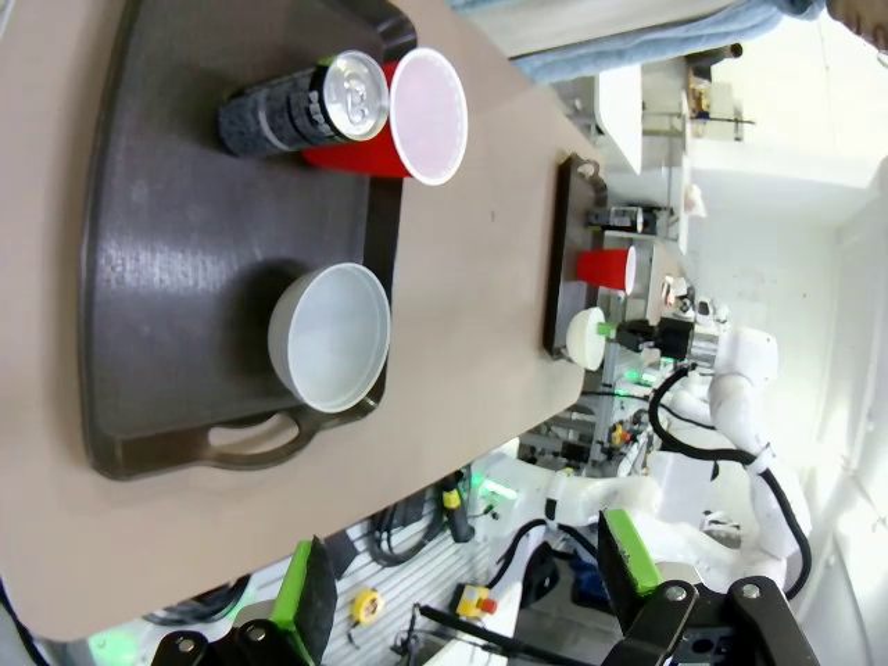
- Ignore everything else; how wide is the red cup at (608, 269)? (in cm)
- 7.3cm
